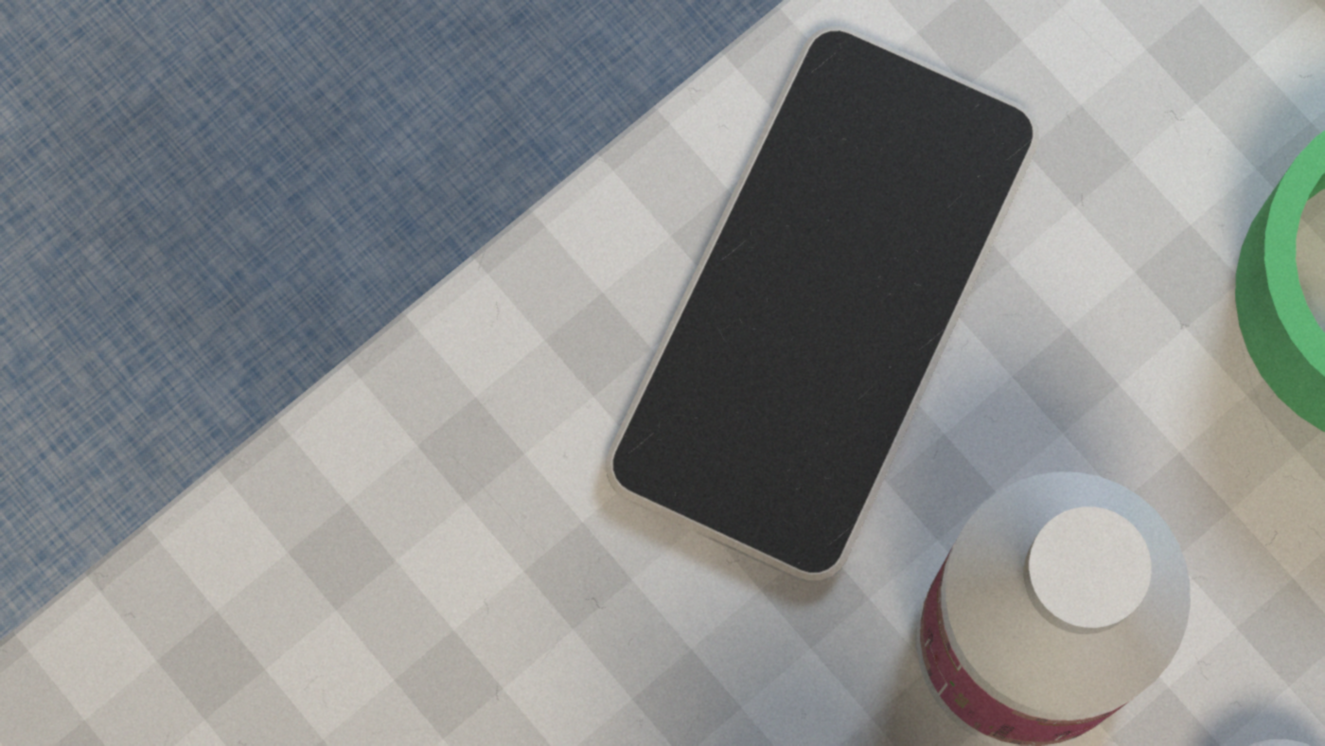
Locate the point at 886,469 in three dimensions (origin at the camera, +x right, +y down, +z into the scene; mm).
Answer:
(65, 28, 916)

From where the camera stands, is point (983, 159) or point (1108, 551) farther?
point (983, 159)

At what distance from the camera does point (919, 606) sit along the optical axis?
91.4 cm

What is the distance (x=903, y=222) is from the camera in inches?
36.61

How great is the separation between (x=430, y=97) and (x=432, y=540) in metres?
0.915

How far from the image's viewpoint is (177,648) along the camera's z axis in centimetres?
91.3

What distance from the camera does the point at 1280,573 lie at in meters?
0.916

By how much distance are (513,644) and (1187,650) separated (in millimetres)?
196

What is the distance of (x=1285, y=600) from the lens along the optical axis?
3.000 feet

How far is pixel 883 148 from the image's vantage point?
0.935 m

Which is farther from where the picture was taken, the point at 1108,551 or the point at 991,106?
the point at 991,106

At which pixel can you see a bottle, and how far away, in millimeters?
(1052, 610), 766 millimeters

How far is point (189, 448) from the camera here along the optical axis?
5.794 ft

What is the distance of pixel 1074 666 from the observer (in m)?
0.792

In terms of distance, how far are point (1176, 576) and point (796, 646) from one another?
0.144 meters

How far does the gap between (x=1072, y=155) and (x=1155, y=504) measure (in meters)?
0.108

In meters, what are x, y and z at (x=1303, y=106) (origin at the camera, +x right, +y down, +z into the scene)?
(0.194, -0.080, 0.945)
